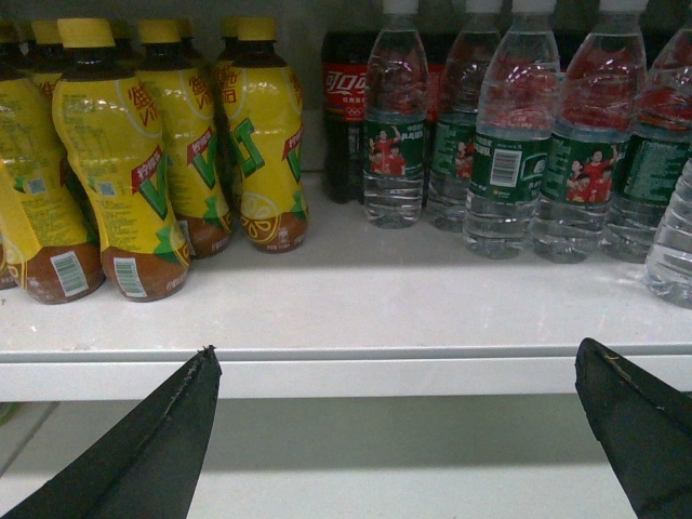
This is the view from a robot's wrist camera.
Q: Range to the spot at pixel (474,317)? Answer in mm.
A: The camera sees the spot at pixel (474,317) at a depth of 339 millimetres.
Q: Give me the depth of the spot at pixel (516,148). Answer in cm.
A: From where the picture was taken, the spot at pixel (516,148) is about 35.9 centimetres away.
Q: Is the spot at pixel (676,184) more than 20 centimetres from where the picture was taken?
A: yes
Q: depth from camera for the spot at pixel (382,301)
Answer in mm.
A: From the lens, the spot at pixel (382,301) is about 358 millimetres away.
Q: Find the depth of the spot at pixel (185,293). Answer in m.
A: The camera is separated from the spot at pixel (185,293) by 0.365 metres.
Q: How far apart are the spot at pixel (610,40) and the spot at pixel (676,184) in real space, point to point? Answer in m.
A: The 3D distance between the spot at pixel (610,40) and the spot at pixel (676,184) comes to 0.133 metres.
